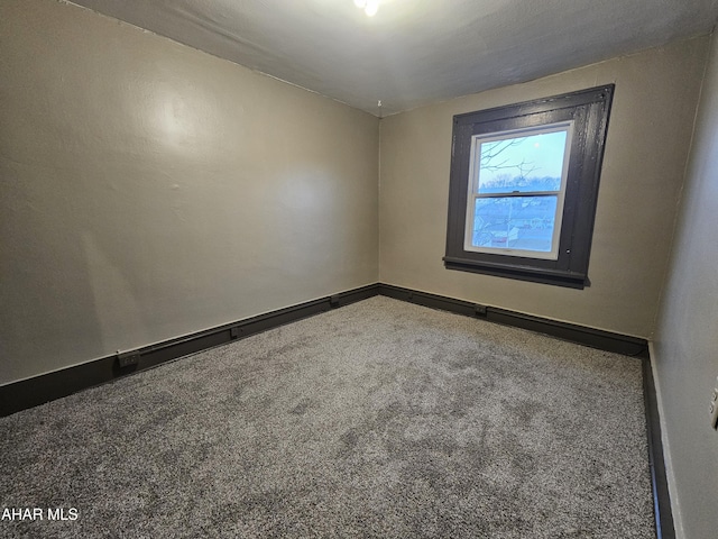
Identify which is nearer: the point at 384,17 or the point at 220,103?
the point at 384,17

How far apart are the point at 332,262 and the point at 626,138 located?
8.63ft

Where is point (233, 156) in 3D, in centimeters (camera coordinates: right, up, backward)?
(-100, 90, -229)

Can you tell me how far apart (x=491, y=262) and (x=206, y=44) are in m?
2.90

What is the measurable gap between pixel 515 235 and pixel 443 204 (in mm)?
780

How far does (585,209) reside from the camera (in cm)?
228

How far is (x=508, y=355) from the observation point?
2.22 m

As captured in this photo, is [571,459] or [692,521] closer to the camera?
[692,521]

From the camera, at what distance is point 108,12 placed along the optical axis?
1639mm

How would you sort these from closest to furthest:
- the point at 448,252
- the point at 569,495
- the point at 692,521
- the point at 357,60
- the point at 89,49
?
the point at 692,521 → the point at 569,495 → the point at 89,49 → the point at 357,60 → the point at 448,252

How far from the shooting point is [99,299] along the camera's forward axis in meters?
1.81

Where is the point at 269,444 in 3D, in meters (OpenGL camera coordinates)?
(-0.42, -0.82, -1.36)

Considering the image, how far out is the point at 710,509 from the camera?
2.35ft

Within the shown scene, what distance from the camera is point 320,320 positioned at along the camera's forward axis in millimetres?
2965

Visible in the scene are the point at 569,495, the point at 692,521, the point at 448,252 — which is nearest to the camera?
the point at 692,521

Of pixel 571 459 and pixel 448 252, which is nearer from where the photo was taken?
pixel 571 459

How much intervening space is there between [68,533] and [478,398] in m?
1.84

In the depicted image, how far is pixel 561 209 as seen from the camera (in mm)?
2398

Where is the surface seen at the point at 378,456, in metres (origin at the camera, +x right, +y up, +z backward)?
(0.09, -0.83, -1.28)

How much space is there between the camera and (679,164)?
189 cm

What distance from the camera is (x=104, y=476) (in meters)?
1.18

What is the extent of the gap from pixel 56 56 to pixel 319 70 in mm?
1568

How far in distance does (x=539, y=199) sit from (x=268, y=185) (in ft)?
7.80
